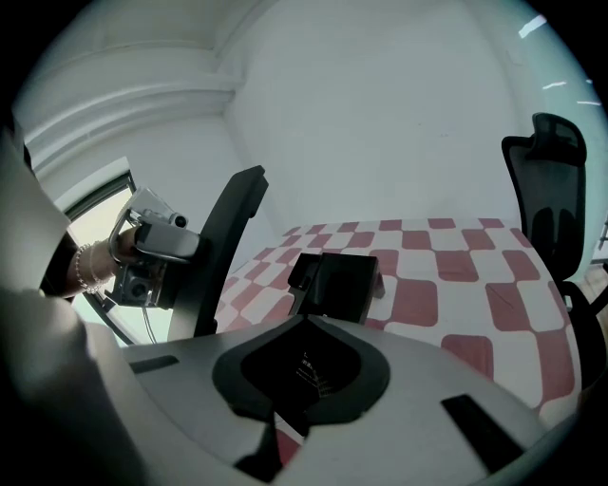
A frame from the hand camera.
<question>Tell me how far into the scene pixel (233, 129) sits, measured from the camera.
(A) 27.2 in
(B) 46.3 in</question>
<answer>(B) 46.3 in</answer>
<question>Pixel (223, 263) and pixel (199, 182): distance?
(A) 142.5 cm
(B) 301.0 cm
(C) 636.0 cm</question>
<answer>(A) 142.5 cm</answer>
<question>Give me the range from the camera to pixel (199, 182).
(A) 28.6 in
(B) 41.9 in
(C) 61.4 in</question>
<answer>(B) 41.9 in</answer>
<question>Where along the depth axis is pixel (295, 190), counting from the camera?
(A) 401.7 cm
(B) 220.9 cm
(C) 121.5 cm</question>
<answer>(C) 121.5 cm</answer>
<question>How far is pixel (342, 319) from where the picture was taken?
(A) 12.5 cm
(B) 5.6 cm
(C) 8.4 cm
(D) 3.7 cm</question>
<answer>(A) 12.5 cm</answer>
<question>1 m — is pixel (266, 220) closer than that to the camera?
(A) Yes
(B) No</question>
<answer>(B) No</answer>
